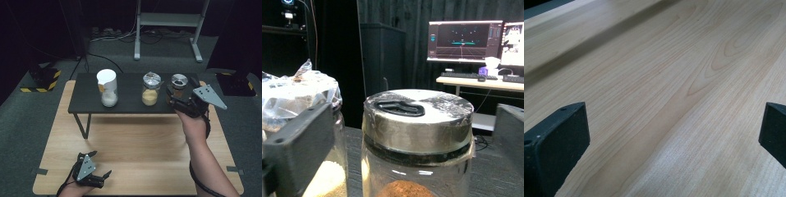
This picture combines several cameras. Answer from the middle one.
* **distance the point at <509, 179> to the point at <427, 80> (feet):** 6
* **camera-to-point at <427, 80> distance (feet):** 7
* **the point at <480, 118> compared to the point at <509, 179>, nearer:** point at <509, 179>
